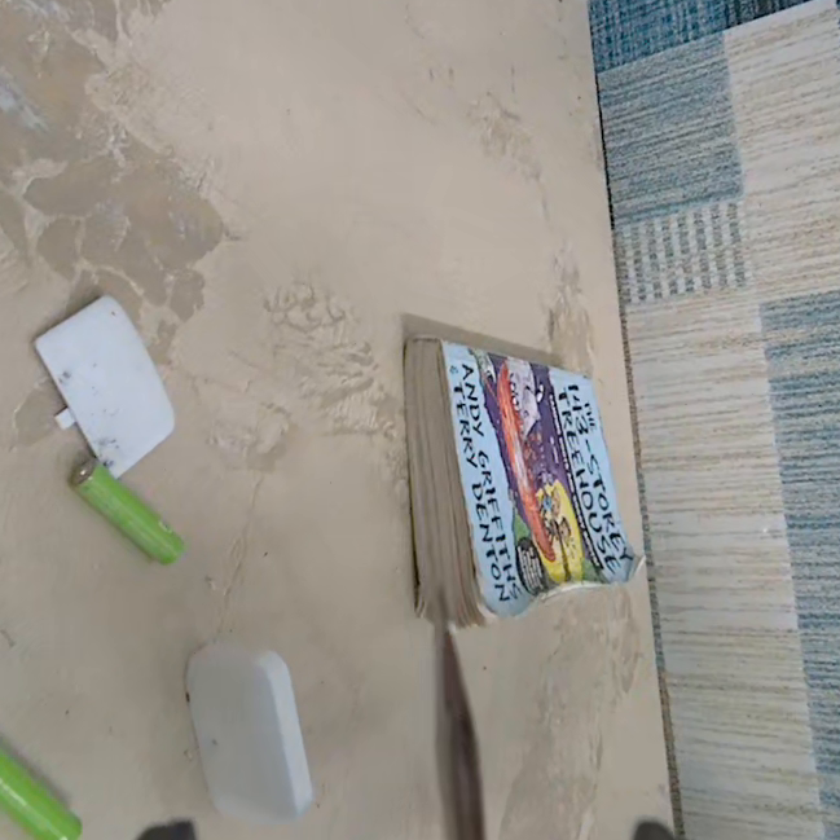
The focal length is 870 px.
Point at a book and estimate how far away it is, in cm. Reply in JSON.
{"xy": [519, 532], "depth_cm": 45.1}
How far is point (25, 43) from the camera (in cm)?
27.5
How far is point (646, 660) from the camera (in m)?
0.670
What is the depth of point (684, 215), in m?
0.739
